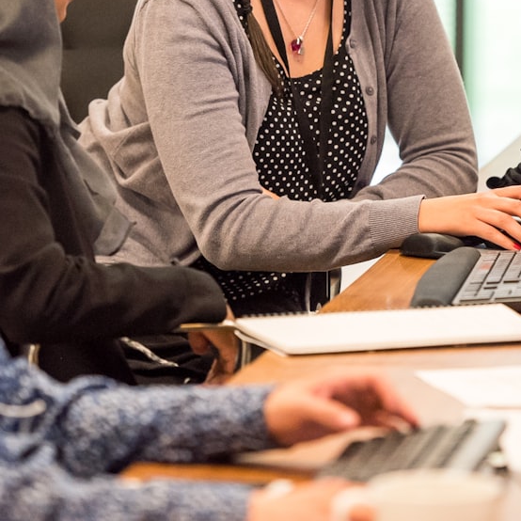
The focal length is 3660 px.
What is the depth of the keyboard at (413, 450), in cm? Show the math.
Edge pixels: (330, 463), (500, 448)
True span ≈ 15.6 cm
Span in the image = √((500 - 330)² + (463 - 448)²) = 171 px
Depth = focal length · true span / span in the image = 3660 · 15.6 / 171 = 333.9 cm
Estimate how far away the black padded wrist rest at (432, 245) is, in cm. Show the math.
Edge pixels: (401, 244), (464, 246)
True span ≈ 6.8 cm
Span in the image = √((464 - 401)² + (246 - 244)²) = 63 px
Depth = focal length · true span / span in the image = 3660 · 6.8 / 63 = 395.0 cm
